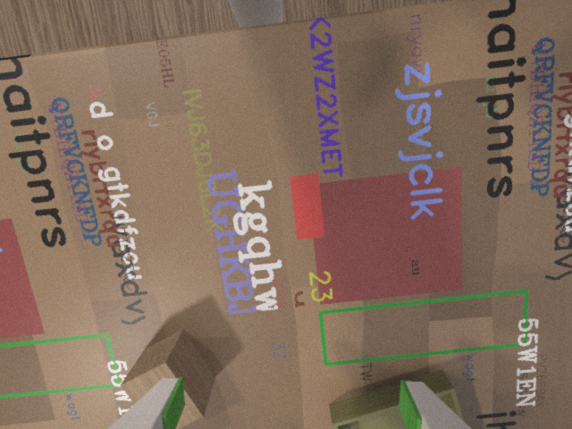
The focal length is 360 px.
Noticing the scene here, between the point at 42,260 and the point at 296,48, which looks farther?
the point at 42,260

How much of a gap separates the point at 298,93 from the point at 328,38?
0.124ft

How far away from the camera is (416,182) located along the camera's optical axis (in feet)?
0.803

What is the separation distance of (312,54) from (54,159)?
0.186m

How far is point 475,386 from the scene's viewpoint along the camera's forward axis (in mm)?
279

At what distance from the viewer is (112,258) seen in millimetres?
257

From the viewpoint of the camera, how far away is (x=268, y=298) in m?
0.264

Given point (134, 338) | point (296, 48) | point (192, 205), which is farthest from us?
point (134, 338)

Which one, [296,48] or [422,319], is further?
[422,319]

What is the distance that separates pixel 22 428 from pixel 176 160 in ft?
0.838

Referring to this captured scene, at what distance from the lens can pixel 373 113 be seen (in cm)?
23.5

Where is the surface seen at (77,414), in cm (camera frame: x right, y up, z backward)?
(-16.7, -16.0, -28.6)

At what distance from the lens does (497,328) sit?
0.880 feet

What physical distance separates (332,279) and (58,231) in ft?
0.651

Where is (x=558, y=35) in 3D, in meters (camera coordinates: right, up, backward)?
(0.171, 0.113, -0.225)

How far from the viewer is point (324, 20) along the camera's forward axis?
0.223 m

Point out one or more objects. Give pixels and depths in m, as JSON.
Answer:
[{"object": "block", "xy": [172, 364], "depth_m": 0.236}]

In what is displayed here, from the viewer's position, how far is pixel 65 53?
228mm
